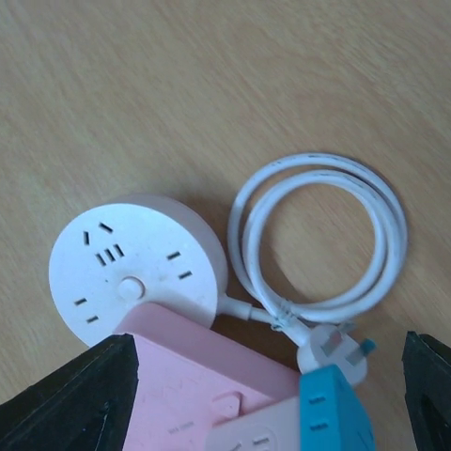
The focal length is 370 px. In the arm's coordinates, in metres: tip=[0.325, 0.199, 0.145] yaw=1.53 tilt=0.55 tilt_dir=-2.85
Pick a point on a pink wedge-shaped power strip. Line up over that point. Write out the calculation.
Pink wedge-shaped power strip: pixel (201, 381)
Spot straight below the gripper: (313, 292)
Gap right in the picture ≈ -0.052 m
Gap up in the picture ≈ -0.040 m
Picture right, in the arm's axes = (cos(yaw), sin(yaw)) = (cos(1.53), sin(1.53)) = (0.041, 0.999)
Picture up, in the arm's axes = (-sin(yaw), cos(yaw)) = (-0.999, 0.041)
Move = gap right × picture right + gap up × picture up = -0.052 × (0.041, 0.999) + (-0.040) × (-0.999, 0.041) = (0.038, -0.054) m
Goal = tip + move = (0.325, 0.199) + (0.038, -0.054) = (0.363, 0.145) m
Length of the move = √(0.038² + (-0.054)²) = 0.066 m
Lined up before the move (within 0.02 m)? 0.066 ≥ 0.02, so no
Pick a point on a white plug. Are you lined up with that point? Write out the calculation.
White plug: pixel (329, 347)
Spot straight below the gripper: (313, 292)
Gap right in the picture ≈ 0.011 m
Gap up in the picture ≈ -0.026 m
Picture right, in the arm's axes = (cos(yaw), sin(yaw)) = (cos(1.53), sin(1.53)) = (0.041, 0.999)
Picture up, in the arm's axes = (-sin(yaw), cos(yaw)) = (-0.999, 0.041)
Move = gap right × picture right + gap up × picture up = 0.011 × (0.041, 0.999) + (-0.026) × (-0.999, 0.041) = (0.026, 0.010) m
Goal = tip + move = (0.325, 0.199) + (0.026, 0.010) = (0.351, 0.209) m
Length of the move = √(0.026² + 0.010²) = 0.028 m
Lined up (within 0.02 m)? 0.028 ≥ 0.02, so no
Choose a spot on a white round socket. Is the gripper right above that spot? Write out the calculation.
White round socket: pixel (136, 249)
Spot straight below the gripper: (313, 292)
Gap right in the picture ≈ -0.092 m
Gap up in the picture ≈ 0.026 m
Picture right, in the arm's axes = (cos(yaw), sin(yaw)) = (cos(1.53), sin(1.53)) = (0.041, 0.999)
Picture up, in the arm's axes = (-sin(yaw), cos(yaw)) = (-0.999, 0.041)
Move = gap right × picture right + gap up × picture up = -0.092 × (0.041, 0.999) + 0.026 × (-0.999, 0.041) = (-0.030, -0.091) m
Goal = tip + move = (0.325, 0.199) + (-0.030, -0.091) = (0.295, 0.108) m
Length of the move = √((-0.030)² + (-0.091)²) = 0.096 m
Lined up (within 0.02 m)? 0.096 ≥ 0.02, so no
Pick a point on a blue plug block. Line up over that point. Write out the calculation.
Blue plug block: pixel (333, 417)
Spot straight below the gripper: (313, 292)
Gap right in the picture ≈ 0.015 m
Gap up in the picture ≈ -0.038 m
Picture right, in the arm's axes = (cos(yaw), sin(yaw)) = (cos(1.53), sin(1.53)) = (0.041, 0.999)
Picture up, in the arm's axes = (-sin(yaw), cos(yaw)) = (-0.999, 0.041)
Move = gap right × picture right + gap up × picture up = 0.015 × (0.041, 0.999) + (-0.038) × (-0.999, 0.041) = (0.039, 0.013) m
Goal = tip + move = (0.325, 0.199) + (0.039, 0.013) = (0.364, 0.212) m
Length of the move = √(0.039² + 0.013²) = 0.041 m
Lined up before the move (within 0.02 m)? 0.041 ≥ 0.02, so no
